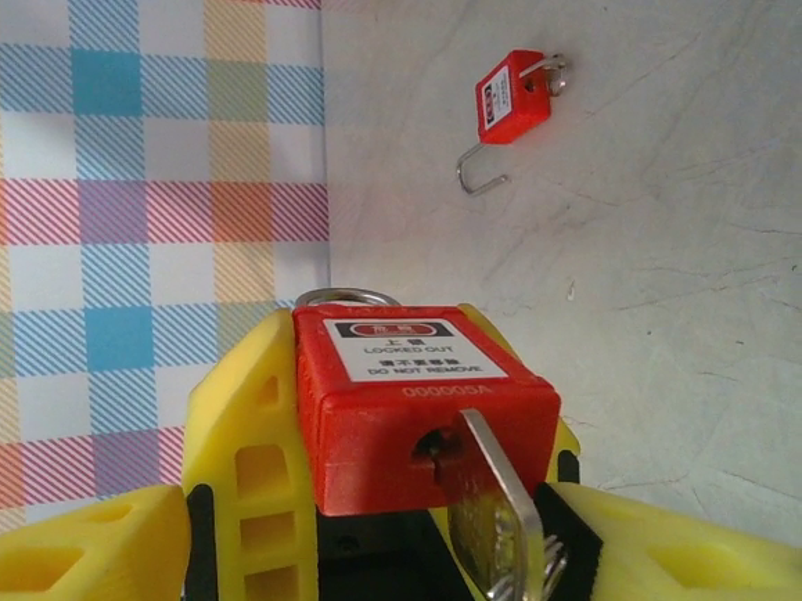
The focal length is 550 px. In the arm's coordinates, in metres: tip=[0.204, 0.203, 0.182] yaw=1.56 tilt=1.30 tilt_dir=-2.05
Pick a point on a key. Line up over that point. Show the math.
Key: pixel (492, 504)
Going straight down, the gripper lands: right of the picture
Offset right in the picture ≈ 0.027 m (measured parallel to the ground, though from here the point appears left of the landing spot)
Offset up in the picture ≈ 0.009 m
Picture right, in the arm's axes = (cos(yaw), sin(yaw)) = (cos(1.56), sin(1.56)) = (0.011, 1.000)
Picture up, in the arm's axes = (-sin(yaw), cos(yaw)) = (-1.000, 0.011)
Move = offset right * picture right + offset up * picture up = 0.027 * (0.011, 1.000) + 0.009 * (-1.000, 0.011) = (-0.009, 0.027) m
New position = tip + move = (0.204, 0.203) + (-0.009, 0.027) = (0.195, 0.230) m
Length of the move = sqrt((-0.009)^2 + 0.027^2) = 0.028 m
Lined up before moving (within 0.02 m)? 0.028 >= 0.02, so no
